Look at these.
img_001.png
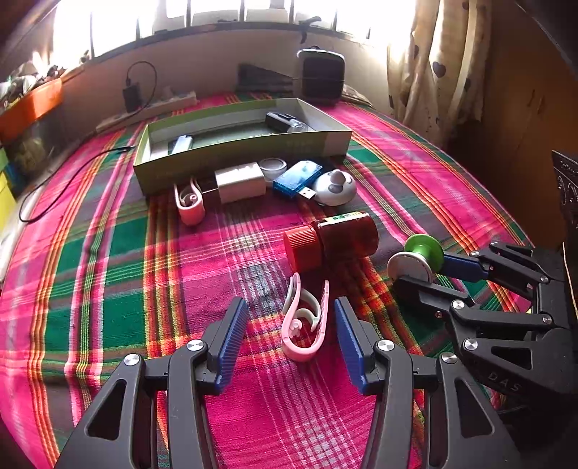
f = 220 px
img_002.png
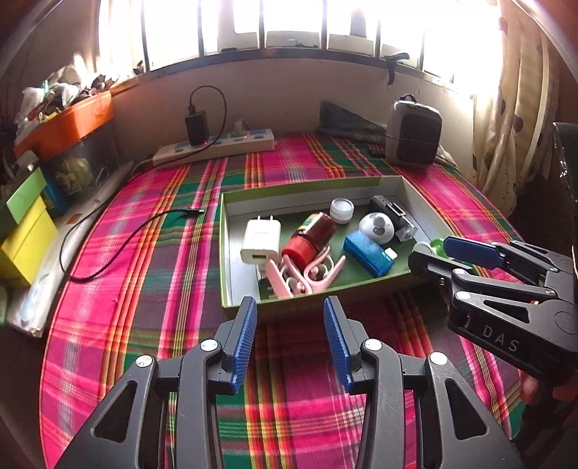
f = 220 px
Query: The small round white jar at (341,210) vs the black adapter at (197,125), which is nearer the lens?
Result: The small round white jar
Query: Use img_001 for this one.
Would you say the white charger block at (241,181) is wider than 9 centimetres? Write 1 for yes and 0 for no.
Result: 0
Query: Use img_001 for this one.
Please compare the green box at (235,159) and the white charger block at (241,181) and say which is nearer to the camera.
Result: The white charger block
